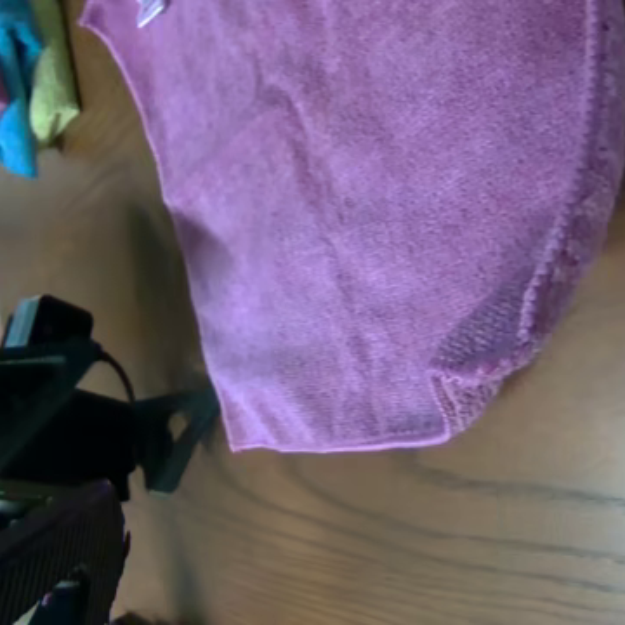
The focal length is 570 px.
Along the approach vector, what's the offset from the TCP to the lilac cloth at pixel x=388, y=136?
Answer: Along where the gripper points, the separation between its tips and the lilac cloth at pixel x=388, y=136 is 5.9 in.
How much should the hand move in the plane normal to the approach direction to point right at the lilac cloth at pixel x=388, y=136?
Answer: The in-plane displacement from the gripper axis to the lilac cloth at pixel x=388, y=136 amounts to 0.1 in right and 1.7 in up.
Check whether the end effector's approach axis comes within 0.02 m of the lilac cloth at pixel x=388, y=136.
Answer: no
